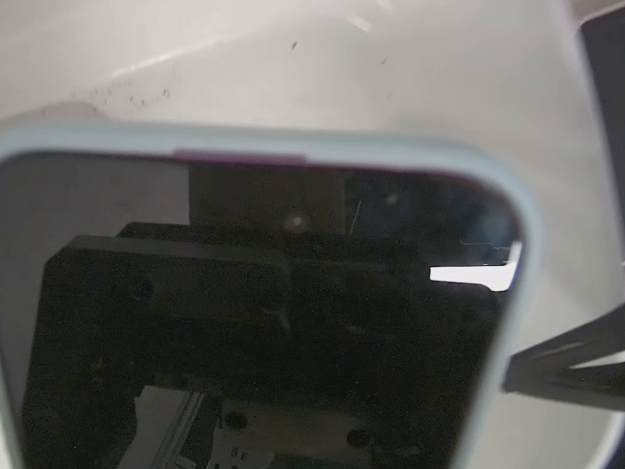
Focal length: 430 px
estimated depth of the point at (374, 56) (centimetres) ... 25.3
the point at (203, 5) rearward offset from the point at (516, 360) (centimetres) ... 3.4
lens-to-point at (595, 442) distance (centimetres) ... 22.8
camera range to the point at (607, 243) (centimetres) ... 22.2
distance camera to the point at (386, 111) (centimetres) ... 25.9
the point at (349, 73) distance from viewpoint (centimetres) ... 24.7
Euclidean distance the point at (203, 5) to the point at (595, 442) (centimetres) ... 26.1
